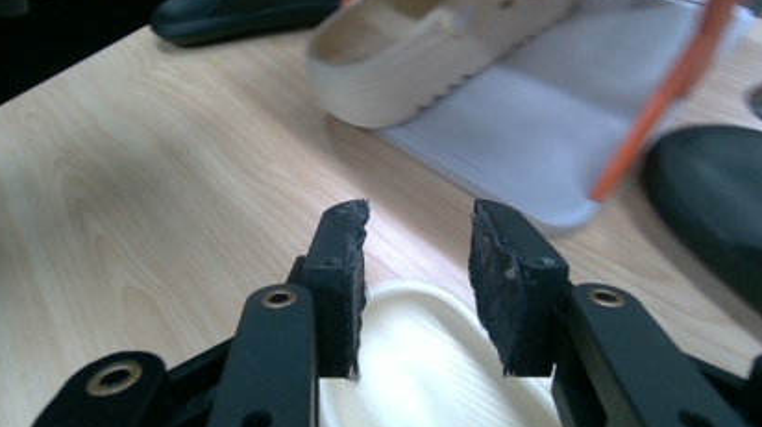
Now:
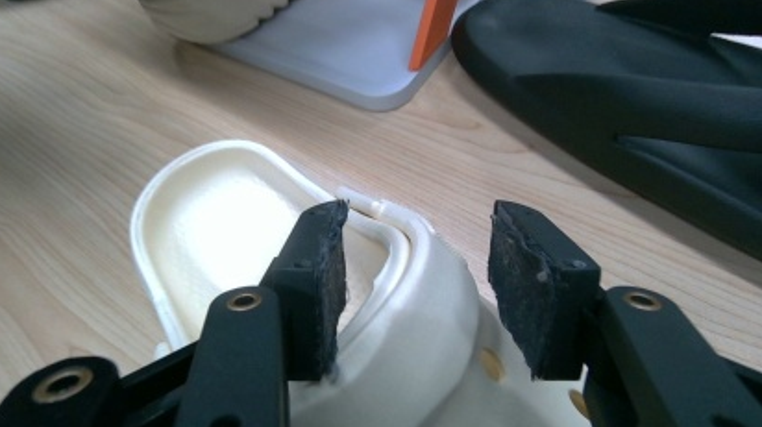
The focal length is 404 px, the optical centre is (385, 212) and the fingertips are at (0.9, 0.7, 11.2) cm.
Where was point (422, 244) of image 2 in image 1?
out of view
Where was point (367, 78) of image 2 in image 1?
[535, 198]
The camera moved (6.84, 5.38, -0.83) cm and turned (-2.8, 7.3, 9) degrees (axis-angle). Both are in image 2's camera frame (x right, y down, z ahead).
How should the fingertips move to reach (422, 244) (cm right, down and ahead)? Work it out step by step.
In image 1: out of view, so can't triangulate
Estimated depth: about 11.4 cm
Right of the camera = (x - centre x) * depth / focal length = (422 - 385) * 11.4 / 404 = 1.0 cm
Down from the camera = (y - centre y) * depth / focal length = (244 - 212) * 11.4 / 404 = 0.9 cm
Offset = (right, down, depth) - fingertips = (1.0, 0.9, 11.4) - (0.9, 0.7, 11.2) = (0.1, 0.2, 0.2) cm
Between the fingers? yes
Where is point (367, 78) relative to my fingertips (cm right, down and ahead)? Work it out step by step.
In image 1: (535, 198)
Lens distortion: small
Without the rotation = (535, 198) rotated by (2.8, -7.3, -9) degrees = (474, 161)
Parallax in x = 474 - 367 = 107 px
Pixels from centre = 474 - 385 = 89 px
Depth = (focal length * move right - pixels from centre * move ahead) / parallax = (404 * 6.84 - 89 * (-0.83)) / 107 = (2763.36 - (-73.87)) / 107 = 2837.23 / 107 = 26.5 cm
Right of the camera = (x - centre x) * depth / focal length = (367 - 385) * 26.5 / 404 = -1.2 cm
Down from the camera = (y - centre y) * depth / focal length = (78 - 212) * 26.5 / 404 = -8.8 cm
Offset = (right, down, depth) - fingertips = (-1.2, -8.8, 26.5) - (0.9, 0.7, 11.2) = (-2.1, -9.5, 15.3) cm
Between the fingers? no
